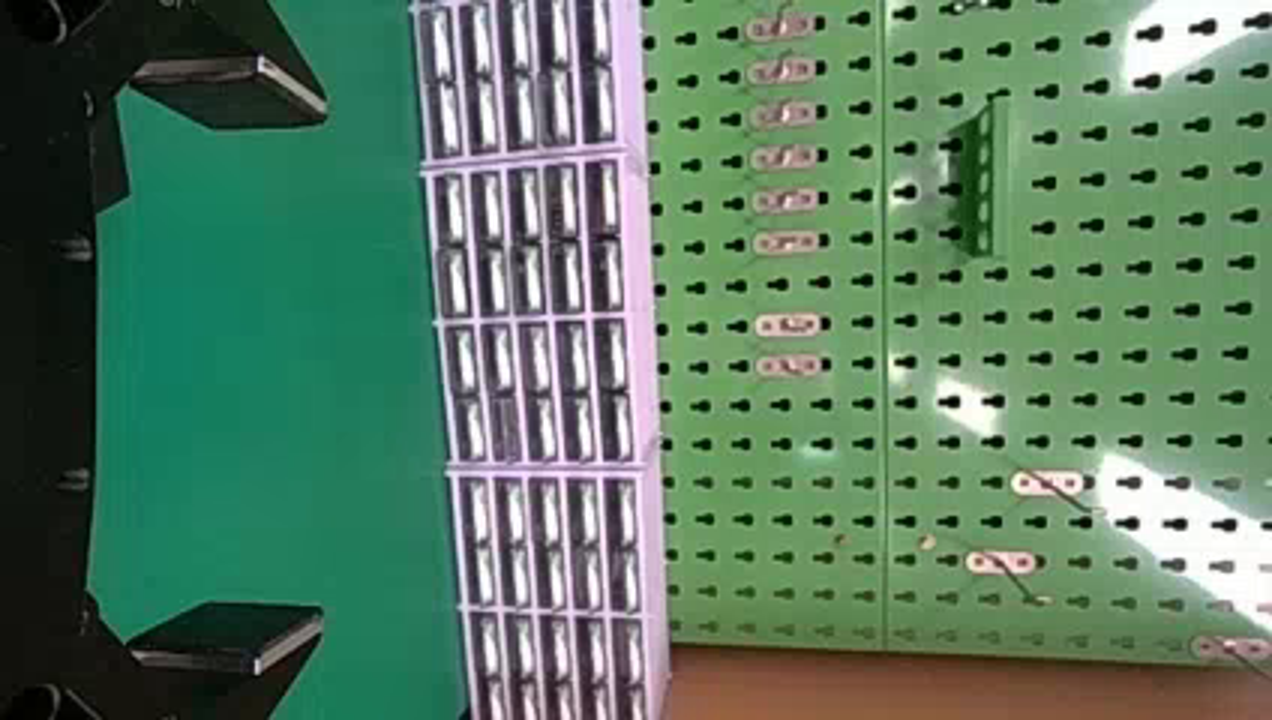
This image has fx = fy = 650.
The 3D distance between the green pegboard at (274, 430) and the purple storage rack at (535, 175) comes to 0.35m.
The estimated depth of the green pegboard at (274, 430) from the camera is 0.48m.
